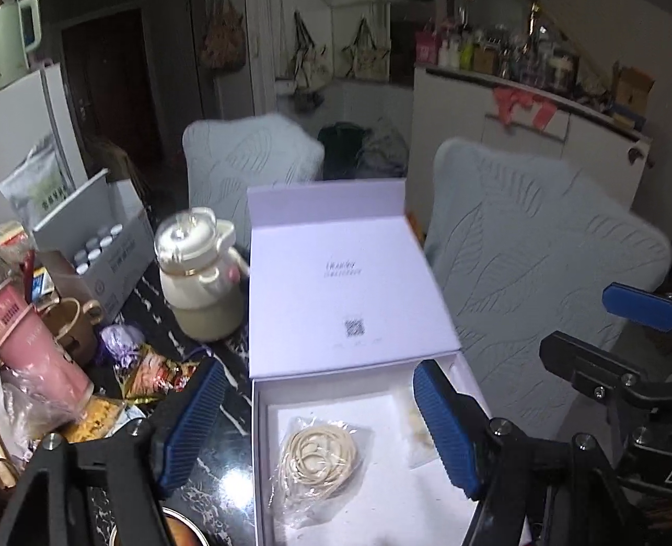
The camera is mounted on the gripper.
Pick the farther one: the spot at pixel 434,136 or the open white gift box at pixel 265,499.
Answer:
The spot at pixel 434,136 is the more distant one.
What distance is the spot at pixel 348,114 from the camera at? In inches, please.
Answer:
I'd say 81.9 in.
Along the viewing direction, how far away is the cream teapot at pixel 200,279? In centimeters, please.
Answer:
About 33.1 cm.
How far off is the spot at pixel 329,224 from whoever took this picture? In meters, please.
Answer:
0.446 m from the camera.
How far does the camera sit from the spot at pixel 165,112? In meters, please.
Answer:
2.832 m from the camera.
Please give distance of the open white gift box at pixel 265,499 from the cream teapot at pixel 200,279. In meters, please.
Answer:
Estimated: 0.237 m.
